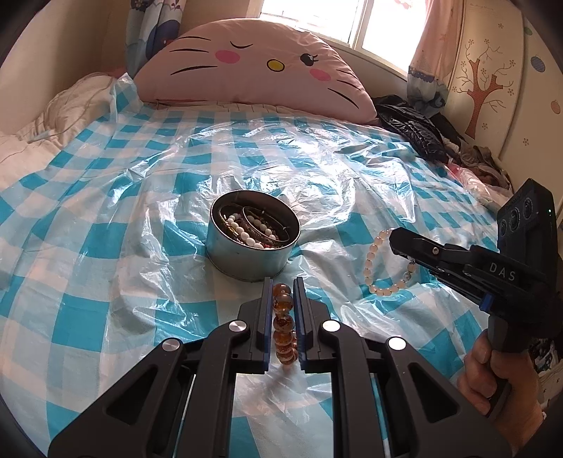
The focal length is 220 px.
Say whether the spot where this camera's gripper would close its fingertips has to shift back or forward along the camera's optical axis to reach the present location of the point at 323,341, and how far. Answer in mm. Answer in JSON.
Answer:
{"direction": "back", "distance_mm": 58}

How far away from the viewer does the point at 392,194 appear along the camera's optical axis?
0.415m

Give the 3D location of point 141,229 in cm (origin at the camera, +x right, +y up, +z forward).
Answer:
(-15.9, 0.0, 21.4)

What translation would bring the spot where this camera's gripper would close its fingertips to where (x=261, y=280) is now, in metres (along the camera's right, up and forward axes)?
(-0.018, -0.019, 0.092)

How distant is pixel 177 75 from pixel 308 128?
537mm

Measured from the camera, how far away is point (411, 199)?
385 millimetres

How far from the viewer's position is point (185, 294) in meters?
0.179

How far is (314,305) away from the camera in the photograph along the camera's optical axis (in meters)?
0.093

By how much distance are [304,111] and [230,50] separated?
407mm

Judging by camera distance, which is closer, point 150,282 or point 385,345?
point 385,345

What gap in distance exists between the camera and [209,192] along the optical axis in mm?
294

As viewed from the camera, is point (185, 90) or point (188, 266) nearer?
point (188, 266)

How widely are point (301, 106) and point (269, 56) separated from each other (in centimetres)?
25.8

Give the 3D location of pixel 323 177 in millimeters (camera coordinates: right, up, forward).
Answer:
(84, 101, 404)

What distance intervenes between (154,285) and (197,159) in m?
0.295

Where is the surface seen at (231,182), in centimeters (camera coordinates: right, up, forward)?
(-7.5, 7.3, 32.7)

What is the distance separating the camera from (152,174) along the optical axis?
301mm

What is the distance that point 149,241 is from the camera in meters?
0.207

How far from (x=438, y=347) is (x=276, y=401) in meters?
0.173

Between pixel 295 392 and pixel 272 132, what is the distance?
62.1cm

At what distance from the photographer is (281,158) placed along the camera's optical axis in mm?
457

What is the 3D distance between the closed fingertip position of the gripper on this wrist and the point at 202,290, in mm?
92

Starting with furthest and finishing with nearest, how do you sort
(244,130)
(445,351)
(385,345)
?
(244,130)
(445,351)
(385,345)

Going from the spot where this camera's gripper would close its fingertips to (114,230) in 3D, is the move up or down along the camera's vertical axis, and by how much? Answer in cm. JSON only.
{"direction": "up", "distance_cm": 3.4}

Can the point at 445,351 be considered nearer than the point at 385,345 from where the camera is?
No

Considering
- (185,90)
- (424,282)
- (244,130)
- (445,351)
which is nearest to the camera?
(445,351)

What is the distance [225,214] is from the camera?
0.236m
